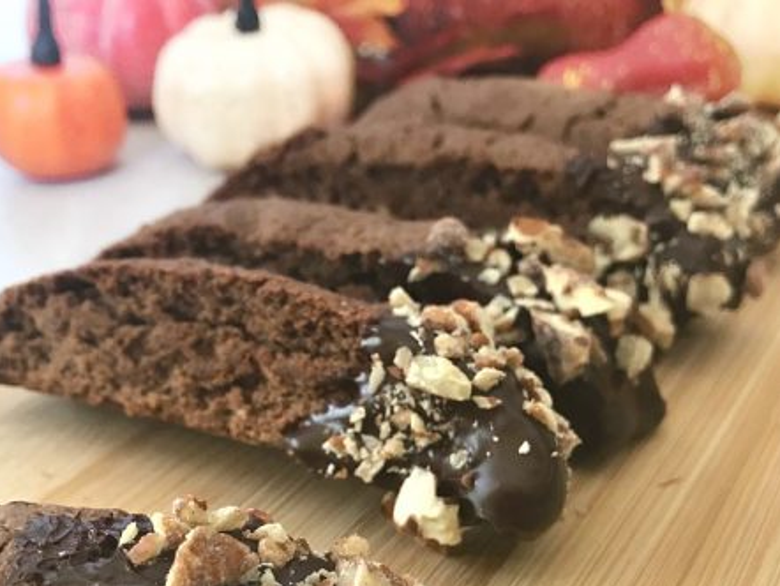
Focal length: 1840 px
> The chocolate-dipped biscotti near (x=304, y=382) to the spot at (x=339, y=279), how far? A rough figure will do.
29 mm
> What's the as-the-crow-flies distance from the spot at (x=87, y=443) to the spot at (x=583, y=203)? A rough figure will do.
111 mm
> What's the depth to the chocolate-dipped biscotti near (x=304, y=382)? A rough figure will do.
316 mm
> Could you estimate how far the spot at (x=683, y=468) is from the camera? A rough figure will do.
327 mm
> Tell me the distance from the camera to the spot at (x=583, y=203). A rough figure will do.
370 mm
